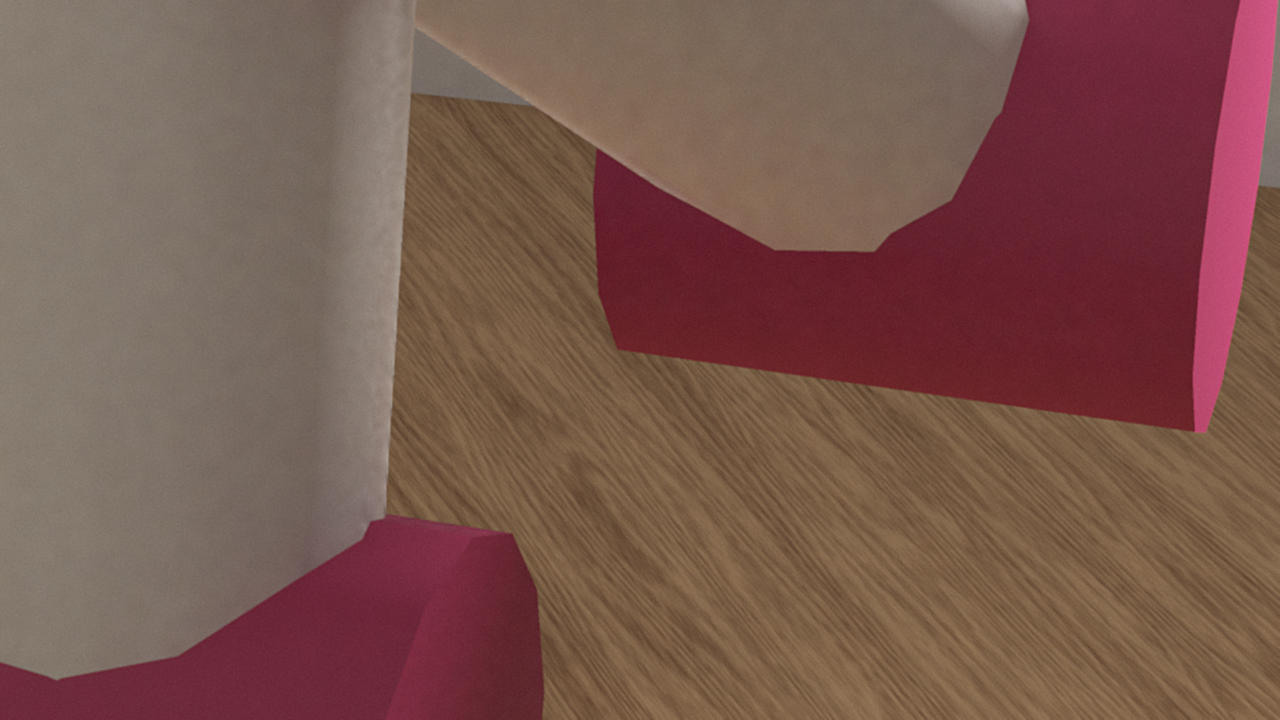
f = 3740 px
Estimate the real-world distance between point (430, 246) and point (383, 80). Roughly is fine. About 2.3 metres
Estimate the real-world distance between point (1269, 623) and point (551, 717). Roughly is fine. About 0.5 metres
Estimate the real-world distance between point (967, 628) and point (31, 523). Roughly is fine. About 1.8 metres
